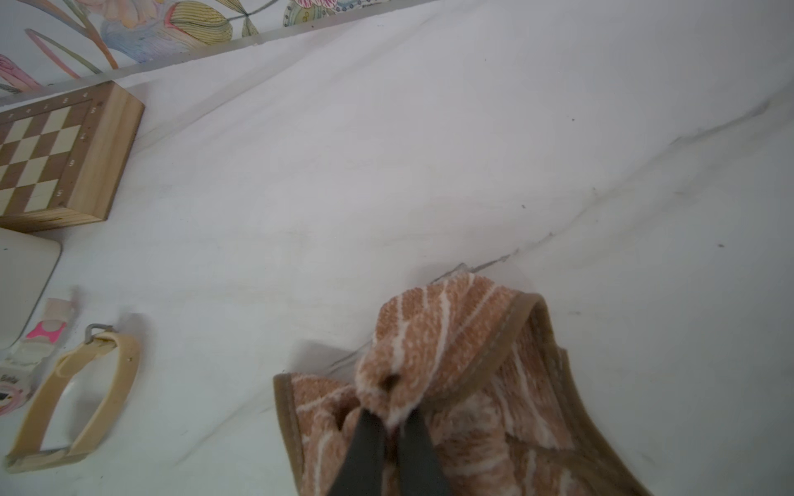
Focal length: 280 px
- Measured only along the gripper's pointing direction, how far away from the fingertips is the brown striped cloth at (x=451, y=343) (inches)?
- 0.2 inches
